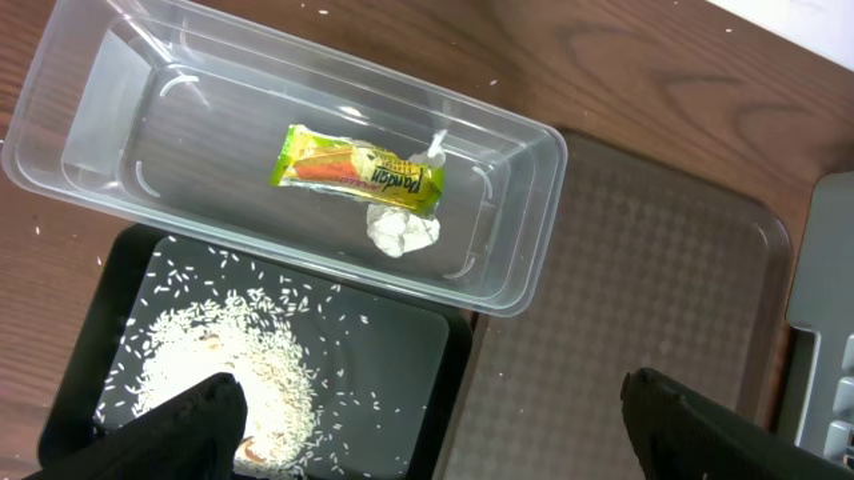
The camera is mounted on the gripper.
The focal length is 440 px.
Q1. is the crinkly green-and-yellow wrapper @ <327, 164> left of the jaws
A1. Yes

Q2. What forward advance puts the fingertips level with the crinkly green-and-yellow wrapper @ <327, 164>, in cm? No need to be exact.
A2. Around 26 cm forward.

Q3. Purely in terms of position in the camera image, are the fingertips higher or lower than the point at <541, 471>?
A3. The fingertips are higher in the camera image.

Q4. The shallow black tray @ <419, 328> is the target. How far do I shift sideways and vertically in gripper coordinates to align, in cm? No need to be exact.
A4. You'd move 1 cm left and 16 cm down.

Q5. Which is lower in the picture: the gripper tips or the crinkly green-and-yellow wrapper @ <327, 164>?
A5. The gripper tips are lower in the picture.

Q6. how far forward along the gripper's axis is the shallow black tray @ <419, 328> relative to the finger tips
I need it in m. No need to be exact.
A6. Looks like 0.23 m.

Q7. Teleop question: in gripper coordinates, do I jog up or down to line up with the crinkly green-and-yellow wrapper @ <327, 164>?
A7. Move the gripper down.

